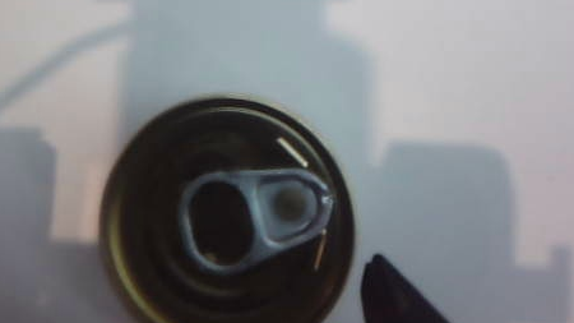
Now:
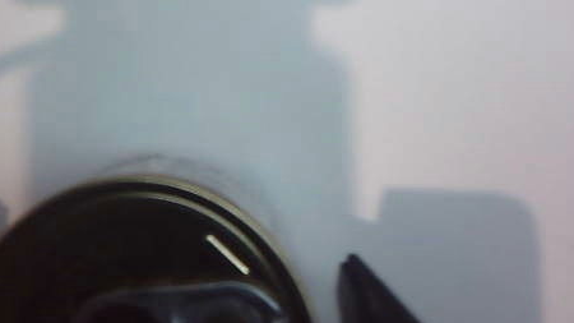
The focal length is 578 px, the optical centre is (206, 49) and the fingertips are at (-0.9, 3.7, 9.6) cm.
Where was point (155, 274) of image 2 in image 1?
[239, 165]
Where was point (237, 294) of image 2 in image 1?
[299, 177]
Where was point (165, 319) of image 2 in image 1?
[248, 193]
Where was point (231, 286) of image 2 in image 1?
[295, 172]
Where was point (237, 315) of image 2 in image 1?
[298, 193]
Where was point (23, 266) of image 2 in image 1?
[146, 158]
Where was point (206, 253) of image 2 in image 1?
[276, 151]
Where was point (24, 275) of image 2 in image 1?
[148, 164]
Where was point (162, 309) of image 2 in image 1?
[247, 185]
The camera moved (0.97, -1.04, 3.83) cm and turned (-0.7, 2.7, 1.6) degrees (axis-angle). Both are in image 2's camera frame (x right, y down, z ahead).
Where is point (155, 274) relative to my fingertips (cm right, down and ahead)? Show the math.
Match in image 1: (239, 165)
Lens distortion: small
With the camera's turn undone = (239, 165) rotated by (0.7, -2.7, -1.6) degrees = (215, 157)
Disparity in y = 157 - 274 = -117 px
Pixels from centre = 157 - 49 = 108 px
Depth = (focal length * move down - pixels from centre * move ahead) / disparity = (578 * (-1.04) - 108 * 3.83) / (-117) = (-601.12 - 413.64) / (-117) = -1014.76 / (-117) = 8.7 cm
Right of the camera = (x - centre x) * depth / focal length = (155 - 206) * 8.7 / 578 = -0.8 cm
Down from the camera = (y - centre y) * depth / focal length = (274 - 49) * 8.7 / 578 = 3.4 cm
Offset = (right, down, depth) - fingertips = (-0.8, 3.4, 8.7) - (-0.9, 3.7, 9.6) = (0.1, -0.3, -0.9) cm
Would the fingertips close on that exact spot? yes
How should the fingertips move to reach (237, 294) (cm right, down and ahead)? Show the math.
Match in image 1: (299, 177)
Lens distortion: small
With the camera's turn undone = (299, 177) rotated by (0.7, -2.7, -1.6) degrees = (274, 167)
Disparity in y = 167 - 294 = -127 px
Pixels from centre = 167 - 49 = 118 px
Depth = (focal length * move down - pixels from centre * move ahead) / disparity = (578 * (-1.04) - 118 * 3.83) / (-127) = (-601.12 - 451.94) / (-127) = -1053.06 / (-127) = 8.3 cm
Right of the camera = (x - centre x) * depth / focal length = (237 - 206) * 8.3 / 578 = 0.4 cm
Down from the camera = (y - centre y) * depth / focal length = (294 - 49) * 8.3 / 578 = 3.5 cm
Offset = (right, down, depth) - fingertips = (0.4, 3.5, 8.3) - (-0.9, 3.7, 9.6) = (1.3, -0.2, -1.3) cm
Would the fingertips close on that exact spot? yes
